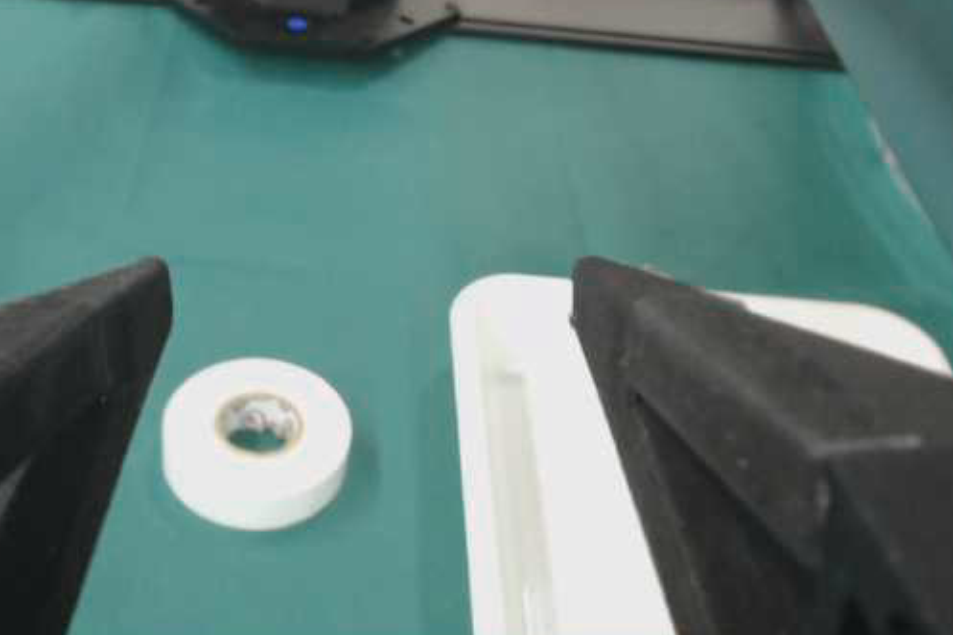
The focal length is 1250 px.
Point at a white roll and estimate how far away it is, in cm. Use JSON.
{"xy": [257, 484], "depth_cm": 46.7}
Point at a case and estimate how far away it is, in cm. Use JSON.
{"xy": [532, 532], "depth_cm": 48.4}
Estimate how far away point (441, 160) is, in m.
0.68
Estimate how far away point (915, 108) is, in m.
0.70
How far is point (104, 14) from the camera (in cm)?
76.1
